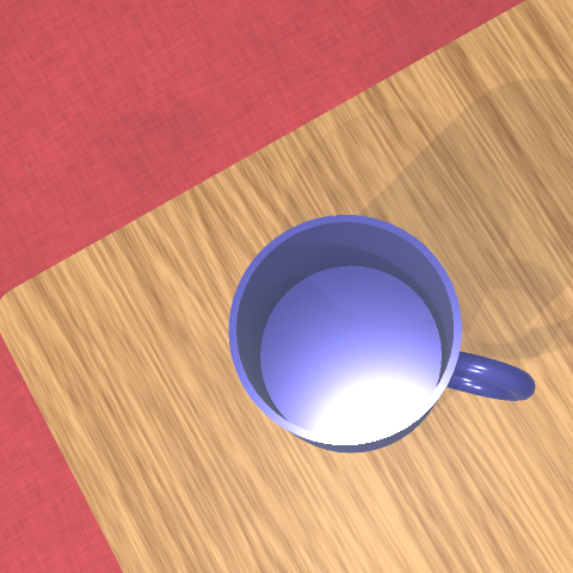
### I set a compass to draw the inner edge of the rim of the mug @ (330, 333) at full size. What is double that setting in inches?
3.3 inches

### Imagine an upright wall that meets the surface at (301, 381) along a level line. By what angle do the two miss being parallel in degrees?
90 degrees

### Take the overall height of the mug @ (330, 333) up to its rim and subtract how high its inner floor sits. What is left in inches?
2.9 inches

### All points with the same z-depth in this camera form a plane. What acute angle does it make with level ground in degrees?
13 degrees

